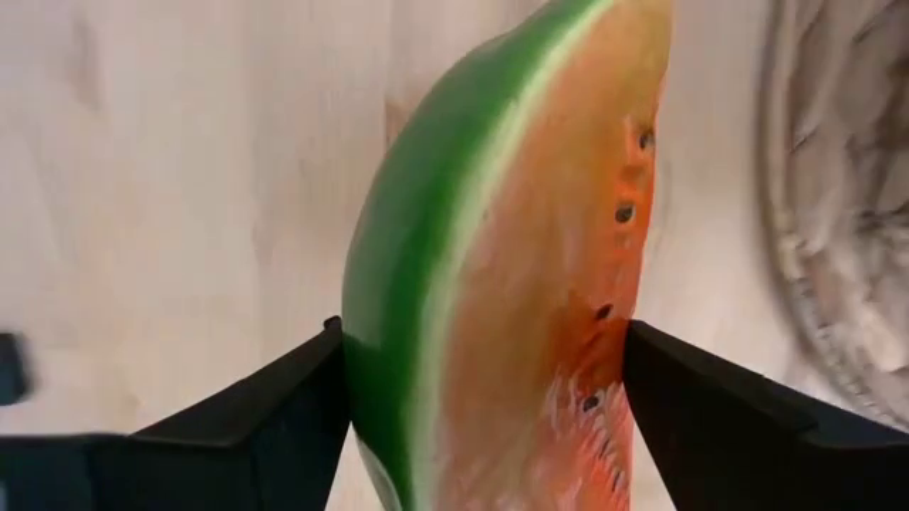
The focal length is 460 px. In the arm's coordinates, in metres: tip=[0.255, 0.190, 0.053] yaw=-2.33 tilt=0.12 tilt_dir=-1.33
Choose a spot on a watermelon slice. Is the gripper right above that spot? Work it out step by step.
Watermelon slice: at (496, 270)
Spot straight below the gripper: (495, 337)
Offset right in the image ≈ -0.006 m
Offset up in the image ≈ 0.025 m
Image right, in the arm's axes = (cos(yaw), sin(yaw)) = (cos(-2.33), sin(-2.33)) = (-0.688, -0.725)
Image up, in the arm's axes = (-sin(yaw), cos(yaw)) = (0.725, -0.688)
Move = offset right × image right + offset up × image up = -0.006 × (-0.688, -0.725) + 0.025 × (0.725, -0.688) = (0.022, -0.013) m
Target = tip + move = (0.255, 0.190) + (0.022, -0.013) = (0.277, 0.177) m
Length of the move = √(0.022² + (-0.013)²) = 0.026 m
Lined up (within 0.02 m)? 0.026 ≥ 0.02, so no
